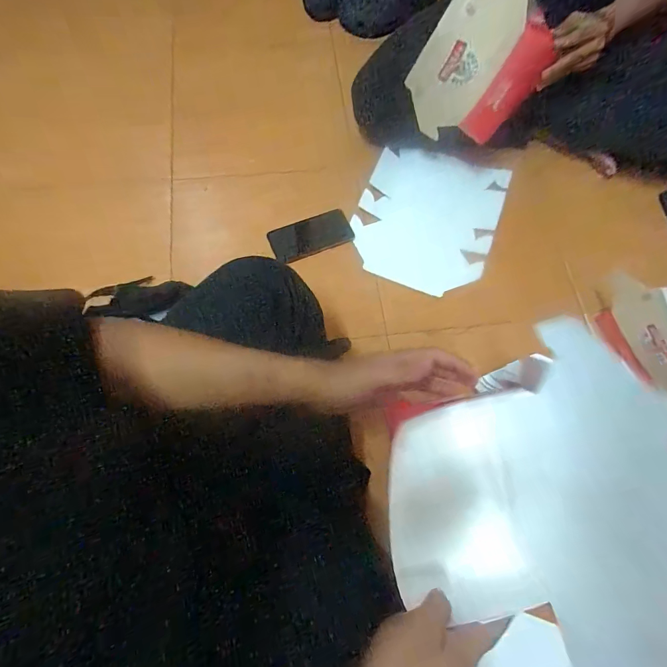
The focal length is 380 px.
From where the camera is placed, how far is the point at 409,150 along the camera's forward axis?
86.4 cm

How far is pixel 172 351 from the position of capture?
13.97 inches

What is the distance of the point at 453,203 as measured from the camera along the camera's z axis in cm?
82.0

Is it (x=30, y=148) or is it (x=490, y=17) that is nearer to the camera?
(x=490, y=17)

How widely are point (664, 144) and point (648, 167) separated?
1.87 inches

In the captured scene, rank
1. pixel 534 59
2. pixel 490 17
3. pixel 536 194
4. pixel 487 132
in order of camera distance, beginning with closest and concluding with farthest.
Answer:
pixel 490 17, pixel 534 59, pixel 487 132, pixel 536 194

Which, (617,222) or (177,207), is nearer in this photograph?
(177,207)

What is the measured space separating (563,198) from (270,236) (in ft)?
2.313

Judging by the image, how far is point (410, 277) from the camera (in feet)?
2.532

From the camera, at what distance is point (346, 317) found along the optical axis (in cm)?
71.6

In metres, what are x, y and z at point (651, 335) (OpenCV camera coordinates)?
(0.520, 0.003, 0.619)

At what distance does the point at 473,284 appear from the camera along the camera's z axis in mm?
759

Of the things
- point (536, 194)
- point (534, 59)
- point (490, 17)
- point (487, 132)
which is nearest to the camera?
point (490, 17)

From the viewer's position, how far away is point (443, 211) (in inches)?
32.12

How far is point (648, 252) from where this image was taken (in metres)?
0.855

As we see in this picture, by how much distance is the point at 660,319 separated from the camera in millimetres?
614

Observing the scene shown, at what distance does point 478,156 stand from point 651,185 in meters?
0.381

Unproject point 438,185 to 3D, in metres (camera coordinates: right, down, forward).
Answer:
(0.230, -0.323, 0.830)

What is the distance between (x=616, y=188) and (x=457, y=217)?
1.320 ft

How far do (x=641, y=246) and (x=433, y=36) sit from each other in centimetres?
65.5

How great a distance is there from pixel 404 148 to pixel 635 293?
54.7cm

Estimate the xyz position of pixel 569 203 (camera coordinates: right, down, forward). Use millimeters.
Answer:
(567, -313, 909)
